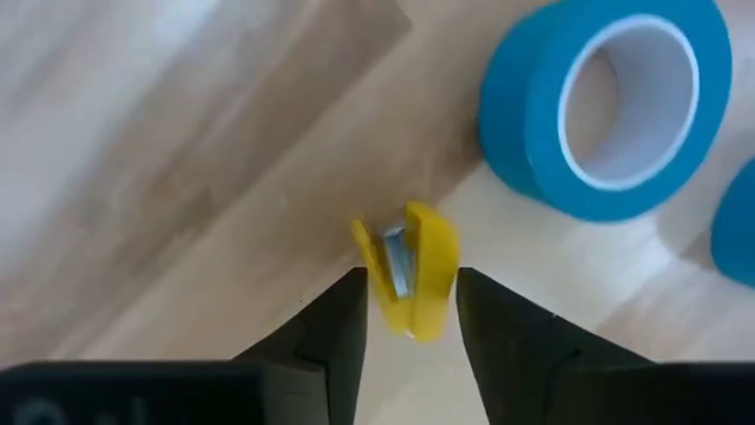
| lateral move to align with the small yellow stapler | 0.002 meters to the left |
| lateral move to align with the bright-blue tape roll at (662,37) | 0.060 meters to the right |
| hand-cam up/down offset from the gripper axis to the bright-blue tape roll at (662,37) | 0.065 meters up |
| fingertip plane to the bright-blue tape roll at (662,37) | 0.007 meters |
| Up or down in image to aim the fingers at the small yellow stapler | up |
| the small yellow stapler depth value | 0.104 meters |
